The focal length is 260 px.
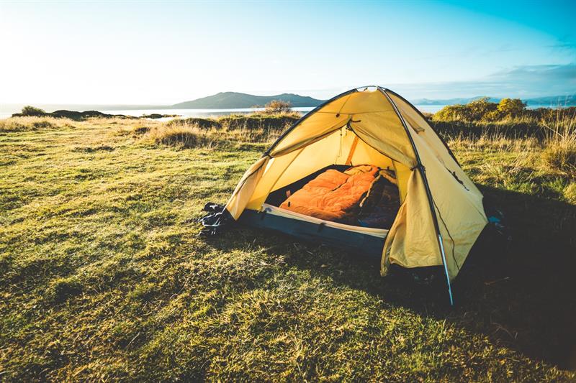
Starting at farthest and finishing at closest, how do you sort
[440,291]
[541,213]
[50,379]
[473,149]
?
[473,149]
[541,213]
[440,291]
[50,379]

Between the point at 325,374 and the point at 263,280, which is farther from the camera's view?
the point at 263,280

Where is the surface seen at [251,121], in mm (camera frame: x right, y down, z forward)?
(-2262, -4346, 16062)

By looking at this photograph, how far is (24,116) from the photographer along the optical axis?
23.1 metres

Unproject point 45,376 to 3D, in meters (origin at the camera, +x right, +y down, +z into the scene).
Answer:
(-1.90, 1.45, 2.02)

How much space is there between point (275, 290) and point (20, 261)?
10.7ft

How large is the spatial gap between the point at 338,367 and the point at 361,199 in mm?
2540

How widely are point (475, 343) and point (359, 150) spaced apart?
4244mm

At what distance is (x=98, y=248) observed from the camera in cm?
357

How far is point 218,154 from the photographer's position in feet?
30.1

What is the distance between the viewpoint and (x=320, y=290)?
282cm

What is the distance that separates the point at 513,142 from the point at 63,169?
14.4 meters

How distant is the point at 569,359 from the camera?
81.8 inches

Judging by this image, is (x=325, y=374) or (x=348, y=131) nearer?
(x=325, y=374)

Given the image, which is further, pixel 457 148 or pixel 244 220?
pixel 457 148

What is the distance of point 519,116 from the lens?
17.5 m

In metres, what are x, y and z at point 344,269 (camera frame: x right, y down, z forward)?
(0.69, 0.94, 3.14)

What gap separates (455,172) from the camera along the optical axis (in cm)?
409

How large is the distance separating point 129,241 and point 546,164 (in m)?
8.56

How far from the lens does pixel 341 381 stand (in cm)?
196

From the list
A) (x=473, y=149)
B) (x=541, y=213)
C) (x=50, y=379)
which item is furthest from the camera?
(x=473, y=149)

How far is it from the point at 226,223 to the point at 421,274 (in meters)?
2.67

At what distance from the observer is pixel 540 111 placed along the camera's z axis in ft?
51.9
